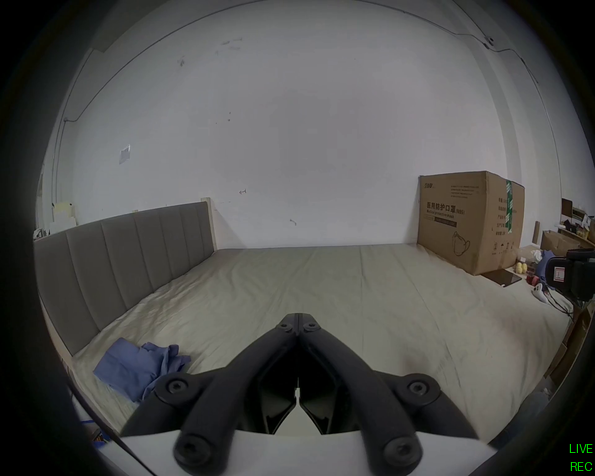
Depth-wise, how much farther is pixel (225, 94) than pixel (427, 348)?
approximately 655 mm
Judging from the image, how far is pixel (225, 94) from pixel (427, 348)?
approximately 1712 mm
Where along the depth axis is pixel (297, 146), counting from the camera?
approximately 1035 mm
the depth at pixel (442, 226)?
approximately 819 mm
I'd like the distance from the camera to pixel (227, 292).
approximately 617 mm
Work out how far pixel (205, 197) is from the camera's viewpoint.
approximately 1145 mm
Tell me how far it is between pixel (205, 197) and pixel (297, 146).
approximately 741 mm
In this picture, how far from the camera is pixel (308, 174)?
approximately 1079 mm
